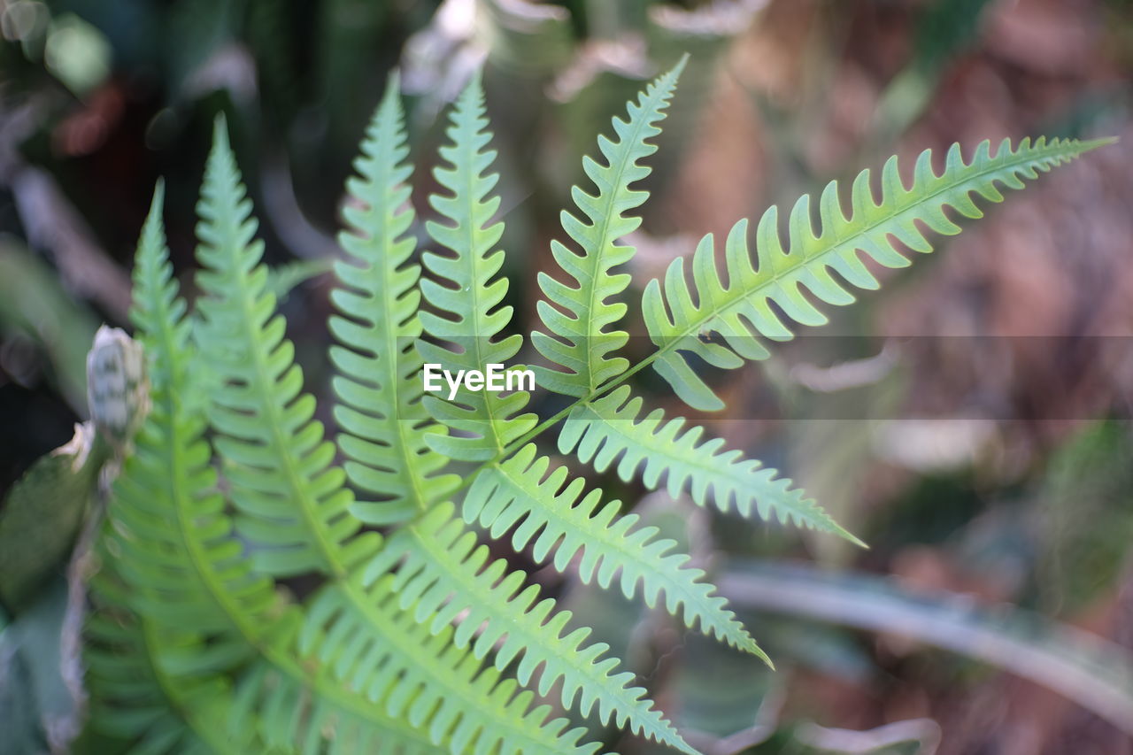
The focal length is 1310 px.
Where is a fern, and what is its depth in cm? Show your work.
Pixel: (404, 428)
Edge pixels: (389, 84), (526, 682)
Size in the image = √((526 - 389)² + (682 - 84)²) = 613 px
True size ≈ 15.6 cm
Depth = focal length · true size / size in the image = 1310 · 15.6 / 613 = 33.3 cm
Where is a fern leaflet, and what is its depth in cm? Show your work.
Pixel: (821, 258)
Edge pixels: (655, 342), (1107, 142)
Size in the image = √((1107 - 655)² + (342 - 142)²) = 494 px
True size ≈ 11.4 cm
Depth = focal length · true size / size in the image = 1310 · 11.4 / 494 = 30.2 cm
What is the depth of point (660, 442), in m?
0.31
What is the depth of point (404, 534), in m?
0.35
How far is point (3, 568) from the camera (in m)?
0.37
